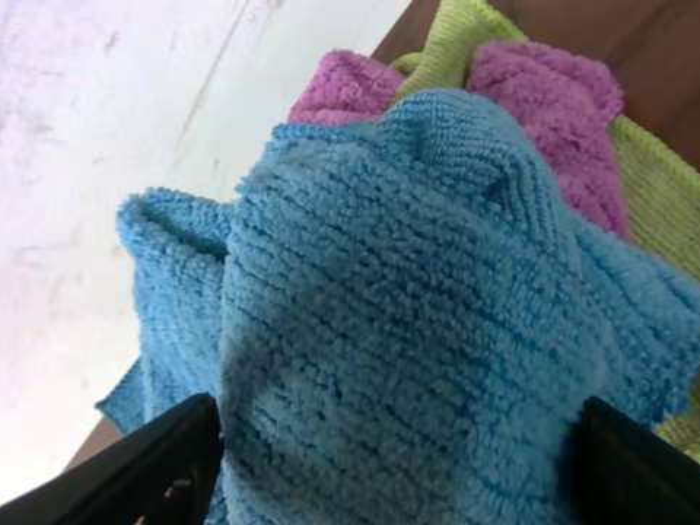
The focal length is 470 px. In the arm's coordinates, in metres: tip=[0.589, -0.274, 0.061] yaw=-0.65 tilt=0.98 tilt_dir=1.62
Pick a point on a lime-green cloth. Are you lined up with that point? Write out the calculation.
Lime-green cloth: pixel (694, 226)
Where the gripper would land if lowered straight down: (389, 434)
Gap right in the image ~ 0.045 m
Gap up in the image ~ 0.049 m
Image right, in the arm's axes = (cos(yaw), sin(yaw)) = (cos(-0.65), sin(-0.65)) = (0.796, -0.605)
Image up, in the arm's axes = (-sin(yaw), cos(yaw)) = (0.605, 0.796)
Move = gap right * image right + gap up * image up = 0.045 * (0.796, -0.605) + 0.049 * (0.605, 0.796) = (0.065, 0.012) m
New position = tip + move = (0.589, -0.274) + (0.065, 0.012) = (0.654, -0.262) m
Distance to move = sqrt(0.065**2 + 0.012**2) = 0.066 m
Lined up (within 0.02 m)? 0.066 >= 0.02, so no
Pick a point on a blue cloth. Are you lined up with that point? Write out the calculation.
Blue cloth: pixel (400, 308)
Where the gripper would land if lowered straight down: (389, 434)
Gap right in the image ~ 0.011 m
Gap up in the image ~ 0.023 m
Image right, in the arm's axes = (cos(yaw), sin(yaw)) = (cos(-0.65), sin(-0.65)) = (0.796, -0.605)
Image up, in the arm's axes = (-sin(yaw), cos(yaw)) = (0.605, 0.796)
Move = gap right * image right + gap up * image up = 0.011 * (0.796, -0.605) + 0.023 * (0.605, 0.796) = (0.023, 0.012) m
New position = tip + move = (0.589, -0.274) + (0.023, 0.012) = (0.612, -0.262) m
Distance to move = sqrt(0.023**2 + 0.012**2) = 0.026 m
Lined up (within 0.02 m)? 0.026 >= 0.02, so no
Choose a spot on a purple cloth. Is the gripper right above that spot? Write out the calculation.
Purple cloth: pixel (551, 86)
Where the gripper would land if lowered straight down: (389, 434)
Gap right in the image ~ 0.020 m
Gap up in the image ~ 0.092 m
Image right, in the arm's axes = (cos(yaw), sin(yaw)) = (cos(-0.65), sin(-0.65)) = (0.796, -0.605)
Image up, in the arm's axes = (-sin(yaw), cos(yaw)) = (0.605, 0.796)
Move = gap right * image right + gap up * image up = 0.020 * (0.796, -0.605) + 0.092 * (0.605, 0.796) = (0.072, 0.061) m
New position = tip + move = (0.589, -0.274) + (0.072, 0.061) = (0.661, -0.213) m
Distance to move = sqrt(0.072**2 + 0.061**2) = 0.094 m
Lined up (within 0.02 m)? 0.094 >= 0.02, so no
